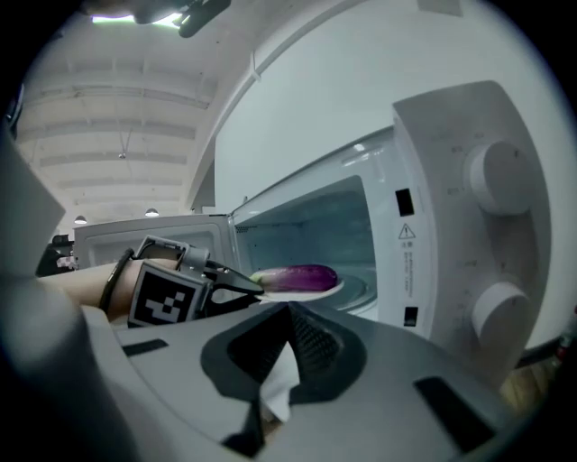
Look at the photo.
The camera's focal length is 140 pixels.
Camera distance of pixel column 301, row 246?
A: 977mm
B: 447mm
B
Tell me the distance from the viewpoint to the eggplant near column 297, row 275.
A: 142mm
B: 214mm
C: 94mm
B
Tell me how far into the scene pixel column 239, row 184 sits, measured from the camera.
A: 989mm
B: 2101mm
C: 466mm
A
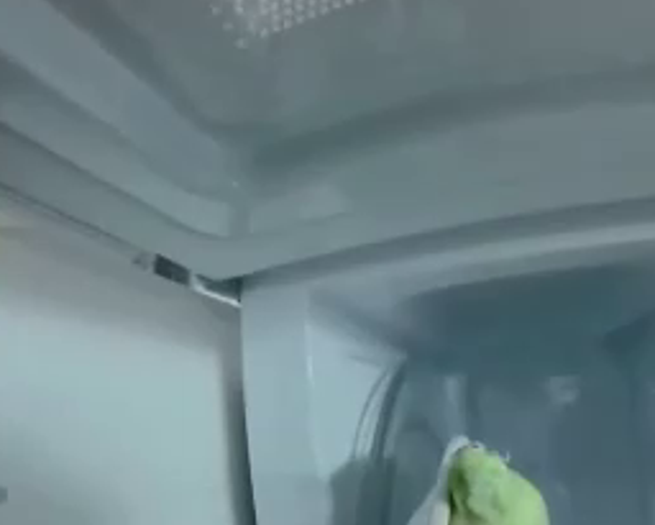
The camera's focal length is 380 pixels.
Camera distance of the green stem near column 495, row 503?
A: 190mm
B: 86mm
B
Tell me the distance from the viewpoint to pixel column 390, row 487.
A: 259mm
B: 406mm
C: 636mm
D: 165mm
D
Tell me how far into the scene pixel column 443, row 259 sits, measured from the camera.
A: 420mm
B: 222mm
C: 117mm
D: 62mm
C
